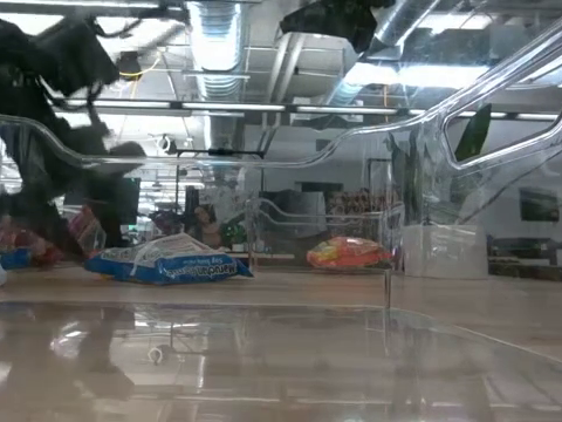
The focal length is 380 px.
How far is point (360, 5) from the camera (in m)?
0.392
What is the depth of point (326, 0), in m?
0.390
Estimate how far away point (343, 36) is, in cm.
39.7
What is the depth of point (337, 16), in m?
0.385
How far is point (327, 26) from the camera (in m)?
0.383
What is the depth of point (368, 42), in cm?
41.5
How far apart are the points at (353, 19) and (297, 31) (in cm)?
5.9
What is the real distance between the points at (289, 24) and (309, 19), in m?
0.021
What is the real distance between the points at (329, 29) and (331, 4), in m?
0.027
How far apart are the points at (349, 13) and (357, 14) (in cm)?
2.4
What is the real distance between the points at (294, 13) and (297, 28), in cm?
1.7
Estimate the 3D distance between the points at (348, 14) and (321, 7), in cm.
2.8
